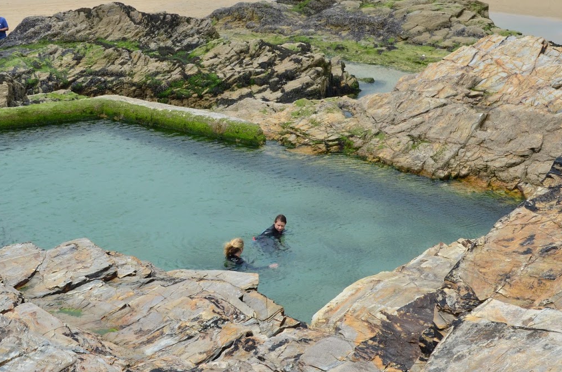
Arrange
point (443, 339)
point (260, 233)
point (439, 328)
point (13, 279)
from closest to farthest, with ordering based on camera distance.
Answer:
point (443, 339) → point (439, 328) → point (13, 279) → point (260, 233)

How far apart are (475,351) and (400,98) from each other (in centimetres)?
1375

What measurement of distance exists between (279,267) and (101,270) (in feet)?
11.0

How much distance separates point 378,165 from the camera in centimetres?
1820

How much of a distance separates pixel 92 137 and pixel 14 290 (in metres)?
10.4

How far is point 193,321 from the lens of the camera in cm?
944

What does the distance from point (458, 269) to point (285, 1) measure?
1086 inches

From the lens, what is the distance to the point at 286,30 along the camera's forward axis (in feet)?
105

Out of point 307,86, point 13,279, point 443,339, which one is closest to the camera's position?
point 443,339

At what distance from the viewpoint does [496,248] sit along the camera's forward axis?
8796mm

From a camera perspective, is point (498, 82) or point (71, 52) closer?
point (498, 82)

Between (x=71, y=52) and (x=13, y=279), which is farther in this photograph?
(x=71, y=52)

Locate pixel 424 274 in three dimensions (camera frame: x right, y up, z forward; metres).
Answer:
(2.10, -1.31, 11.61)

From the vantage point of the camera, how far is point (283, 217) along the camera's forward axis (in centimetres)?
1359

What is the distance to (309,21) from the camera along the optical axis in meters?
32.6

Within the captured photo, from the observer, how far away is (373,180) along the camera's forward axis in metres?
17.3

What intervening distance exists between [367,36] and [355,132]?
1290 centimetres

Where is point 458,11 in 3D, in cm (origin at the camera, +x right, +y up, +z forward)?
(684, 677, 3053)

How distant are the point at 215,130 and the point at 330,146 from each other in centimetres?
287

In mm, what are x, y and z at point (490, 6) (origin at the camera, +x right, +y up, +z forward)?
(9979, 8603, 37816)

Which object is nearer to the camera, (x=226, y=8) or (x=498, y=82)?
(x=498, y=82)

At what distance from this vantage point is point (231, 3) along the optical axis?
38.8 meters

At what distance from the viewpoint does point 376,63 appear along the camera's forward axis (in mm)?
28532
